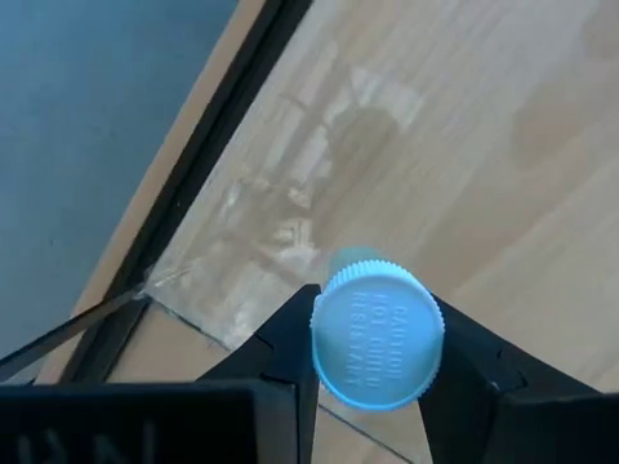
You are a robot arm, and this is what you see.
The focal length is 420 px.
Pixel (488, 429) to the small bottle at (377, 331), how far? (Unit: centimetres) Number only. 2.4
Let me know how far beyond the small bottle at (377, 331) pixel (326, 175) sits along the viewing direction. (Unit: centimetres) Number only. 10.1
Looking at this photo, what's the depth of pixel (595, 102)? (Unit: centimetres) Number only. 15.9
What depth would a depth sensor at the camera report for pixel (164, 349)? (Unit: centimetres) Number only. 25.3
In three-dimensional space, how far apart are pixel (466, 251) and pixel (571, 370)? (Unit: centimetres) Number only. 7.6
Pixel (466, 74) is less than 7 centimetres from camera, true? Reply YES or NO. NO
